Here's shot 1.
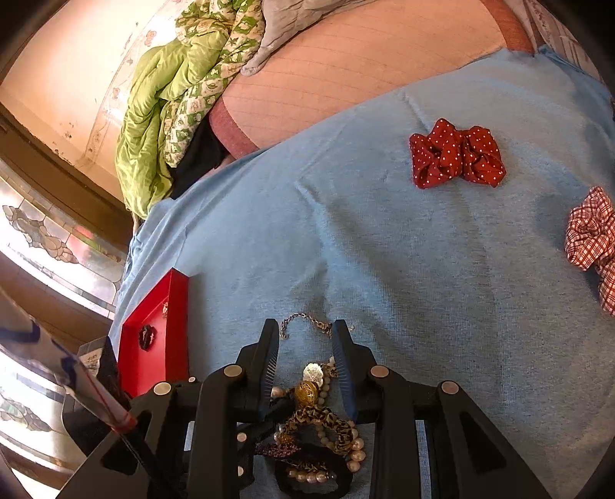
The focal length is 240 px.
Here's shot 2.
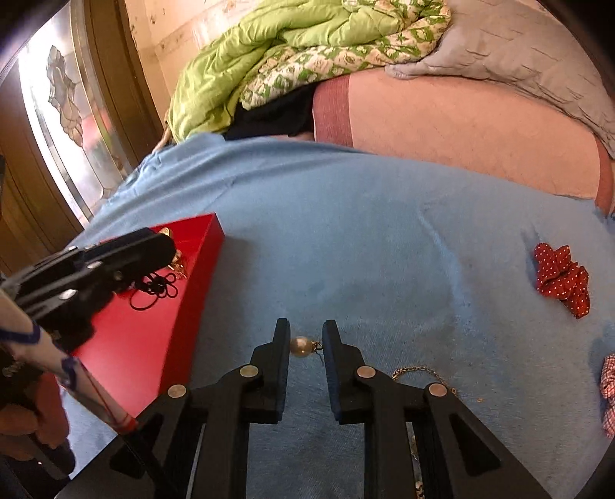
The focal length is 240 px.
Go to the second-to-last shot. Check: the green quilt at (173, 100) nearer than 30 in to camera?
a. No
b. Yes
b.
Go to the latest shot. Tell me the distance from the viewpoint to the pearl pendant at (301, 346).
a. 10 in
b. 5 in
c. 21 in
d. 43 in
b.
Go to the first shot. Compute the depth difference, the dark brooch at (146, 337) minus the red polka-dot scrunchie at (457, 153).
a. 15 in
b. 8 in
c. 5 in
b.
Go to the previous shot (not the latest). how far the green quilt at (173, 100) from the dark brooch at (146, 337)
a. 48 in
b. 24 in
b.
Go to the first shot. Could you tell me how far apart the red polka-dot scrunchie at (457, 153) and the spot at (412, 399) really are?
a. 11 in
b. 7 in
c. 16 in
b.
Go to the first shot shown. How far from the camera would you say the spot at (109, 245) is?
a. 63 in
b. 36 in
b.
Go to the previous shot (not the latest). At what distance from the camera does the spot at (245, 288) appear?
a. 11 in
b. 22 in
a.
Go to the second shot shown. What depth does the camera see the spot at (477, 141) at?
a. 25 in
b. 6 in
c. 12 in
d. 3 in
c.
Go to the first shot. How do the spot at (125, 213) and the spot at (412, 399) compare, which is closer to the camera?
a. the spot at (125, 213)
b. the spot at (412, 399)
b.
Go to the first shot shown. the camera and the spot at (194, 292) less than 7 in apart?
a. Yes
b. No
b.
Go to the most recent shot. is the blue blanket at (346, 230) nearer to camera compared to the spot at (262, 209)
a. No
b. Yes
b.
